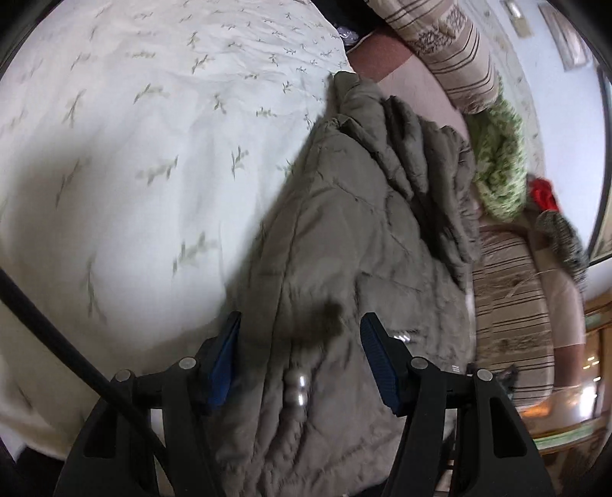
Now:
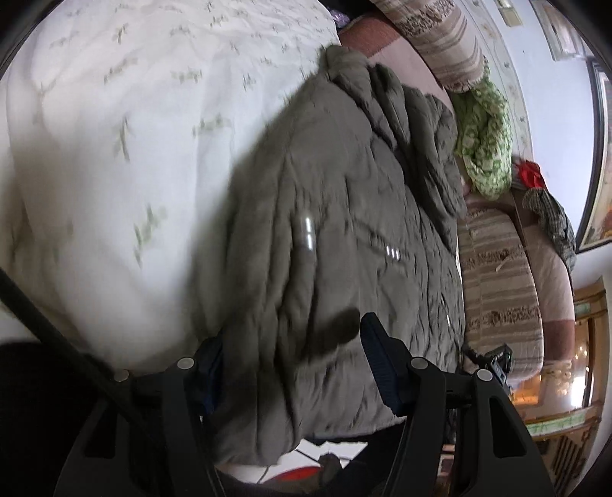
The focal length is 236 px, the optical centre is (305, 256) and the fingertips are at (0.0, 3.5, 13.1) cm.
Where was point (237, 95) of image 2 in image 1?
[223, 188]
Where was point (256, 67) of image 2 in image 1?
[250, 127]
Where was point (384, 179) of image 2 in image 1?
[399, 251]
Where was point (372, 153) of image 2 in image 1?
[387, 221]
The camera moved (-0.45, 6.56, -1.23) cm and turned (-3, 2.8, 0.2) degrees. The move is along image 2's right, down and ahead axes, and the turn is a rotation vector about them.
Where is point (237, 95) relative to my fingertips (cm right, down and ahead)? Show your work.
Same point in image 1: (223, 188)
Lens distortion: too large to triangulate
Estimated depth ≈ 13.0 cm
Right of the camera ≈ -4.7 cm
Down from the camera ≈ -11.2 cm
From the fingertips = (right, down, depth) − fingertips = (-4.7, -11.2, 13.0) − (0.0, 3.5, 13.1) = (-4.7, -14.7, -0.1) cm
Between the fingers? no
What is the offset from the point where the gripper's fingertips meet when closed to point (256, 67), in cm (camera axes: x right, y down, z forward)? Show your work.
Same point in image 1: (250, 127)
Lens distortion: too large to triangulate
Estimated depth ≈ 15.3 cm
Right of the camera ≈ -4.2 cm
Down from the camera ≈ -16.5 cm
From the fingertips = (right, down, depth) − fingertips = (-4.2, -16.5, 15.3) − (0.0, 3.5, 13.1) = (-4.2, -20.0, 2.2) cm
Between the fingers? no
